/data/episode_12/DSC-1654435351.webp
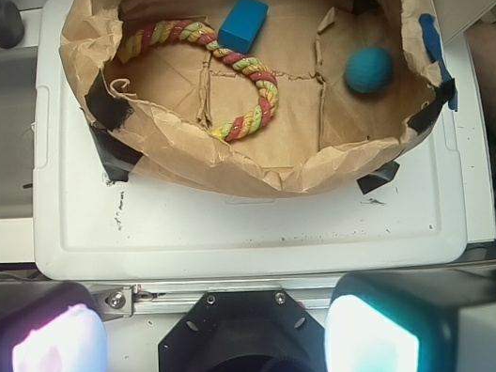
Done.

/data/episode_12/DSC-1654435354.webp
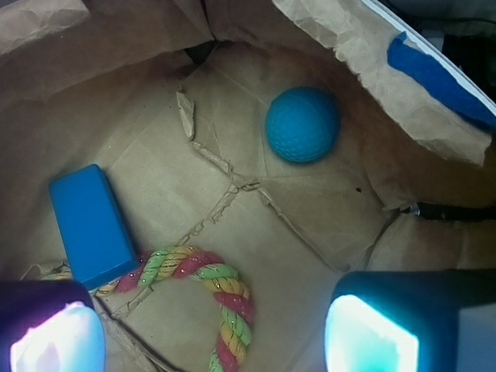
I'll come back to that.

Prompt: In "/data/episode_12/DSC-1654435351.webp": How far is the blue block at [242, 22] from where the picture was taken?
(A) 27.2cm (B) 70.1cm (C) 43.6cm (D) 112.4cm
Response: A

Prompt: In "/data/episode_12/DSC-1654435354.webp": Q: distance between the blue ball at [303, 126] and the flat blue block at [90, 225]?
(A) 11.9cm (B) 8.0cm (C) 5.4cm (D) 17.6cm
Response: A

